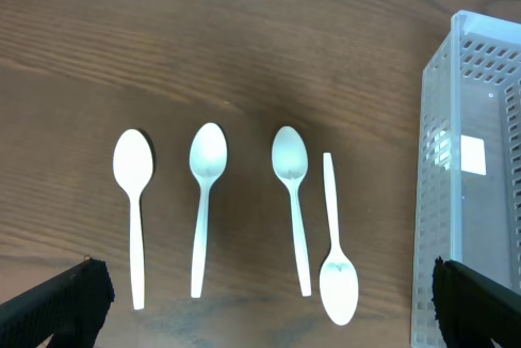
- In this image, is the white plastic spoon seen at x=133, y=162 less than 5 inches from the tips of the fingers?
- nope
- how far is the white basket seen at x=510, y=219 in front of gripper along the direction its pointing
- 23.1 centimeters
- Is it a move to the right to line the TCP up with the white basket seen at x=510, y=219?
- yep
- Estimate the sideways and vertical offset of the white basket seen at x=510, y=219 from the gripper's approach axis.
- 26.1 centimeters to the right, 15.1 centimeters down
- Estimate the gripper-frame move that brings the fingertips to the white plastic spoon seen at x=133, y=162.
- 13.2 centimeters to the left, 8.4 centimeters down, 23.2 centimeters forward
